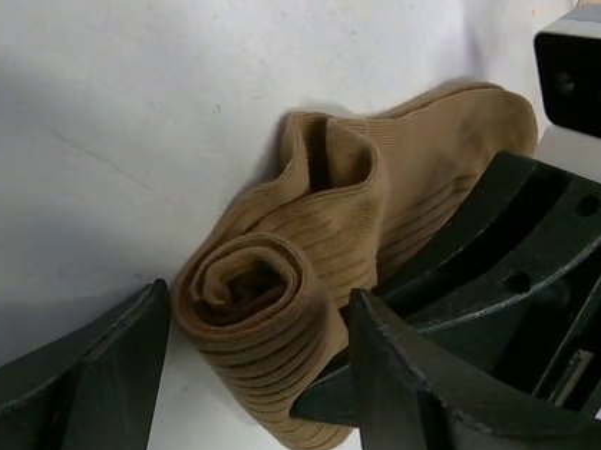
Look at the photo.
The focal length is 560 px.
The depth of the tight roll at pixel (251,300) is 0.16 m.
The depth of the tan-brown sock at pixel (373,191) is 0.18 m.
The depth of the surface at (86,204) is 0.13 m.
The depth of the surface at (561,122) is 0.22 m.
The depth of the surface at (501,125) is 0.26 m.
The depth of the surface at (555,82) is 0.21 m.
